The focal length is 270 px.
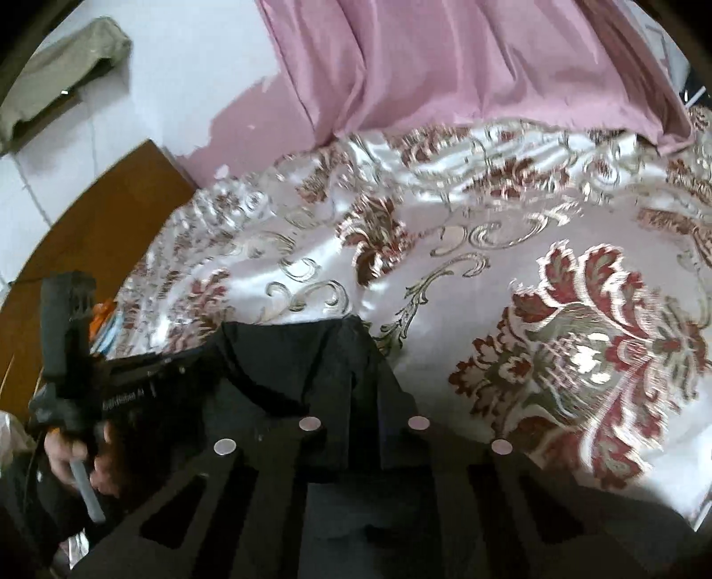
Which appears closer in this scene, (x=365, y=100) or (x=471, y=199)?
(x=471, y=199)

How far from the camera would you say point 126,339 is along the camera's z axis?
56.4 cm

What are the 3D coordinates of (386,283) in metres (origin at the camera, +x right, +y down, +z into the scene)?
(0.027, -0.018, 0.267)

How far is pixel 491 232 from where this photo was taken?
8.26 inches

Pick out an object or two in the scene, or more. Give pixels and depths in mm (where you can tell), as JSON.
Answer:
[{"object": "brown wooden board", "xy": [89, 232]}, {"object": "bedspread", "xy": [556, 267], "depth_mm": 147}]

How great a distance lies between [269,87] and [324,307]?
2.926ft

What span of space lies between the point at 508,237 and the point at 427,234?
114 mm

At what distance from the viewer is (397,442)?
0.235 ft

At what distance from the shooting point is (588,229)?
0.142 m

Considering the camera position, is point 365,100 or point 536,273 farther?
point 365,100

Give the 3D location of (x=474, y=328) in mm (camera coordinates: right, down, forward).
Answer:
(76, 18, 169)

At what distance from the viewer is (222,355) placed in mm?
193

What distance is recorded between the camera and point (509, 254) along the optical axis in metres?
0.180

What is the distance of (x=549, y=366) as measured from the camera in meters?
0.123

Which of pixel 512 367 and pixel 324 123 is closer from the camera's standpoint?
pixel 512 367

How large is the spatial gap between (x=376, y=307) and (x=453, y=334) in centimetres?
9.7

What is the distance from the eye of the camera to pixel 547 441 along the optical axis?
0.103 meters

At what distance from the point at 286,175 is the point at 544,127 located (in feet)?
1.980
